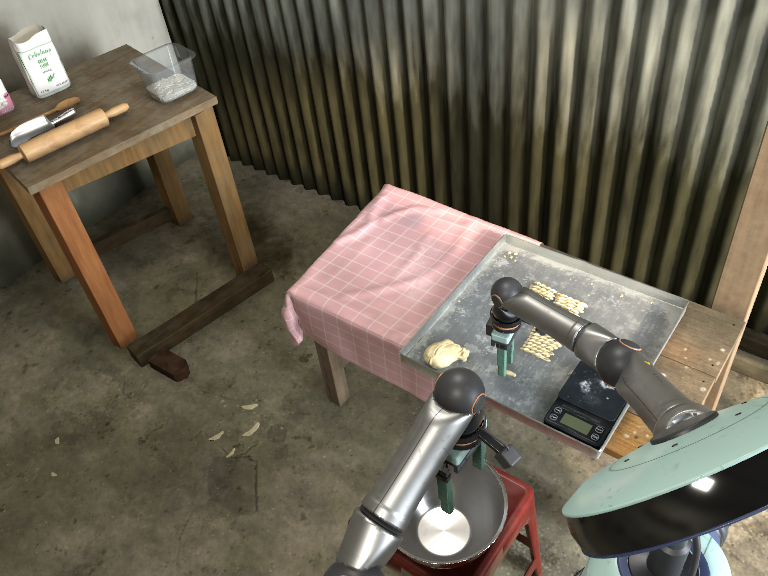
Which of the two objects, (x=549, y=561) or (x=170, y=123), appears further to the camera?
(x=170, y=123)

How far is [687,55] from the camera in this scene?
180.8 cm

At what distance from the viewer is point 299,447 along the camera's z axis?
2.202m

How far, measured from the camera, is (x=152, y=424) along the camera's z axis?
2.318 metres

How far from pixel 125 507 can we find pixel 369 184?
1469 millimetres

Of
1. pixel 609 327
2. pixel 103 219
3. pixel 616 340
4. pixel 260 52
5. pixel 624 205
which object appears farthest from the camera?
pixel 103 219

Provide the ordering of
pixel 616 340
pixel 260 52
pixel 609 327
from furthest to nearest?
pixel 260 52, pixel 609 327, pixel 616 340

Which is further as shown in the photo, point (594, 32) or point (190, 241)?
point (190, 241)

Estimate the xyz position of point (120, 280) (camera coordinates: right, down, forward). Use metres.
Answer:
(-1.026, -0.029, 2.838)

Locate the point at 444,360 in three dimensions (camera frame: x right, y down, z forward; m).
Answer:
(0.141, 0.169, 1.695)

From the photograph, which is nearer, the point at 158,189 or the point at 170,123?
the point at 170,123

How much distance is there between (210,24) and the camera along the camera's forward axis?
2.867 meters

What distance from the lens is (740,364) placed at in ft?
7.233

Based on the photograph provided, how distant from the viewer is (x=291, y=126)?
9.635 ft

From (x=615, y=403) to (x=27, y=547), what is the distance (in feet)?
5.411

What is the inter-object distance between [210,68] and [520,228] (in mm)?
1484

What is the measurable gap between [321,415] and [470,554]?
90.8 centimetres

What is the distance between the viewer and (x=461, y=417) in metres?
0.940

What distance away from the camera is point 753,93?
1.776 metres

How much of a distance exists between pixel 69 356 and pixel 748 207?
2.182 metres

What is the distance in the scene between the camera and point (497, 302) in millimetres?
1481

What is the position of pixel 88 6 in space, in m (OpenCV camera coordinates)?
(-1.115, -1.062, 2.749)

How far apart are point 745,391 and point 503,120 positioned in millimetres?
1103
